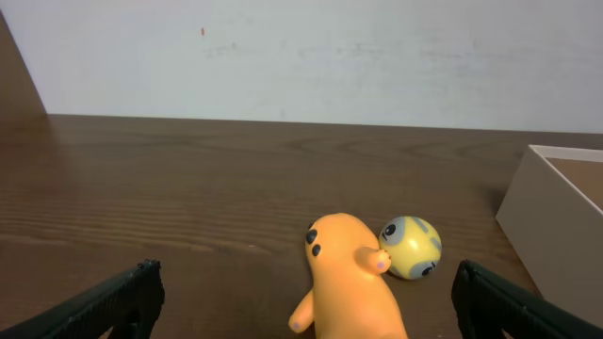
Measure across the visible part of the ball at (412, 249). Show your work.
Physical size ≈ 5.7 cm
Edge pixels: (401, 215), (421, 277)
Size in the image = √((421 − 401)² + (277 − 215)²) = 65 px
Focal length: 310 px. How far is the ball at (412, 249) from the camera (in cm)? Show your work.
Depth = focal length × physical size / size in the image = 310 × 5.7 / 65 = 27.2 cm
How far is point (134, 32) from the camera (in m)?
0.537
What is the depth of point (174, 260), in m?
0.311
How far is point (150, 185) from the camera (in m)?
0.420
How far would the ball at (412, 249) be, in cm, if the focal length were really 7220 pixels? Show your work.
Depth = focal length × physical size / size in the image = 7220 × 5.7 / 65 = 633.1 cm
